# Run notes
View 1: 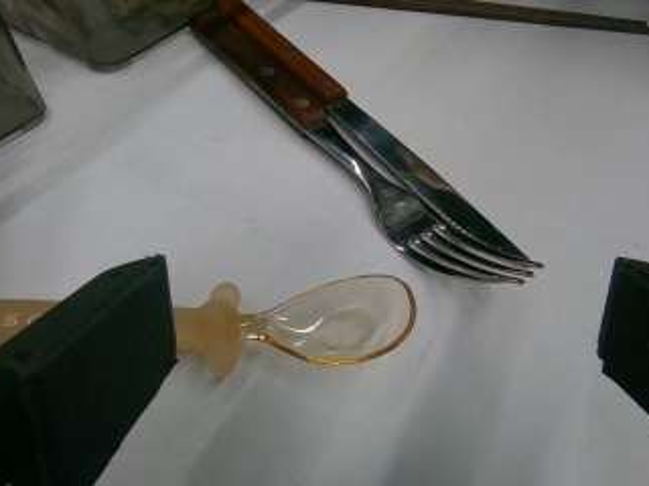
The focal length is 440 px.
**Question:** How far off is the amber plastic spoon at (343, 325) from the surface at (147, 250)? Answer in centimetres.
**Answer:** Approximately 7.0 cm.

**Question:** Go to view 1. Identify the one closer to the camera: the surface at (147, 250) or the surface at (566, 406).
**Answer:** The surface at (566, 406).

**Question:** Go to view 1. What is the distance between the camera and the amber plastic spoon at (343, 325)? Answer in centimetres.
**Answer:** Approximately 13.7 cm.

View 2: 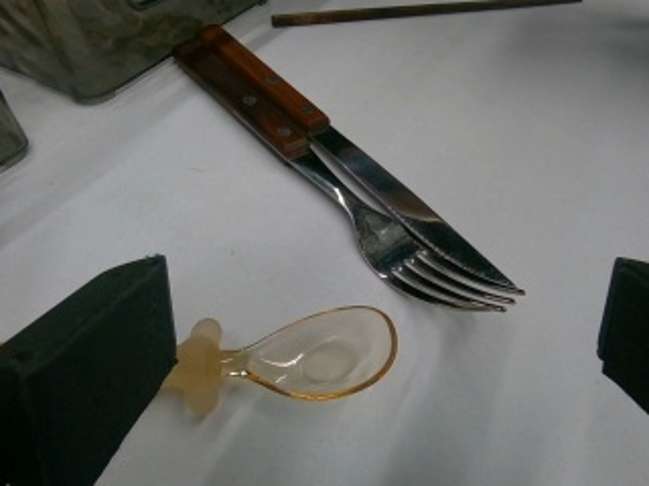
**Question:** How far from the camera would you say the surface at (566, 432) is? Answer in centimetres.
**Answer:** Approximately 12.8 cm.

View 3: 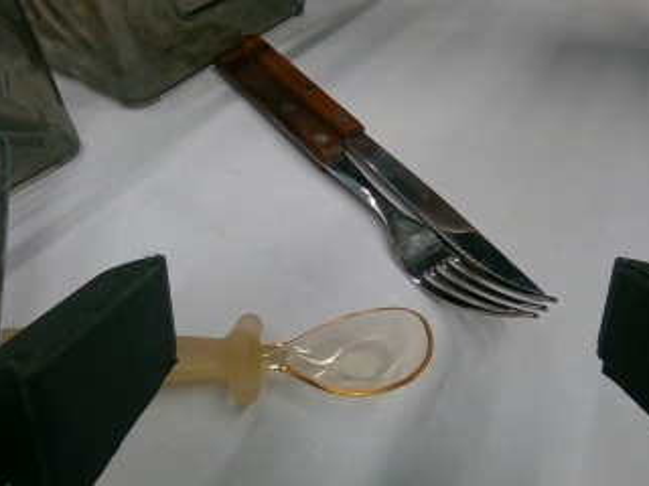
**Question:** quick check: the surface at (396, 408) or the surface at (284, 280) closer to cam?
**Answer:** The surface at (396, 408).

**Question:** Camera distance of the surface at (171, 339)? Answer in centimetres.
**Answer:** Approximately 8.1 cm.

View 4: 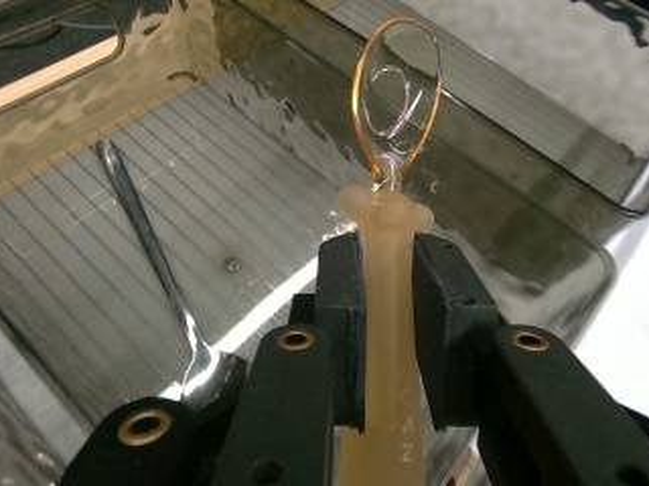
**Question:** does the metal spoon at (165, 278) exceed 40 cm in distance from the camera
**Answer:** No.

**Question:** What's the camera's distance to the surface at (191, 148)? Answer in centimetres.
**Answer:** Approximately 25.6 cm.

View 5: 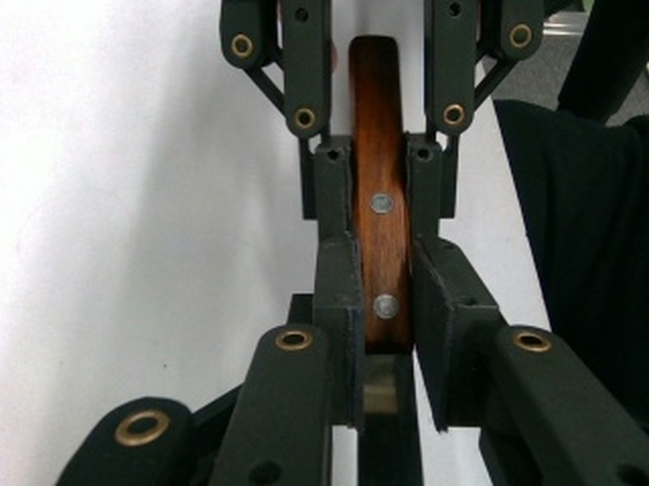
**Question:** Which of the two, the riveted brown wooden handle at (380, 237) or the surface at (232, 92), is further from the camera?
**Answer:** The surface at (232, 92).

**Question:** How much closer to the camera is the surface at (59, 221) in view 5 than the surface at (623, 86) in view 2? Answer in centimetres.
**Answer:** 9.0 cm.

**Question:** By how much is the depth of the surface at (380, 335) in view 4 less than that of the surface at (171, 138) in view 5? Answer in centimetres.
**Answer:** 9.5 cm.

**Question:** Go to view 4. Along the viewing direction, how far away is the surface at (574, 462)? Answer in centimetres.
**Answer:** Approximately 4.6 cm.

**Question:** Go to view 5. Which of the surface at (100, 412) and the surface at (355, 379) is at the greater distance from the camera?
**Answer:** The surface at (100, 412).

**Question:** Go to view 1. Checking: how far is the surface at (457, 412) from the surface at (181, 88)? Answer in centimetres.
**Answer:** Approximately 17.6 cm.

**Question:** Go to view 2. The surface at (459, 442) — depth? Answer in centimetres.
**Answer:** Approximately 12.4 cm.

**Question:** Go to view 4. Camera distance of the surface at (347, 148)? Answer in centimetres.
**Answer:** Approximately 23.3 cm.

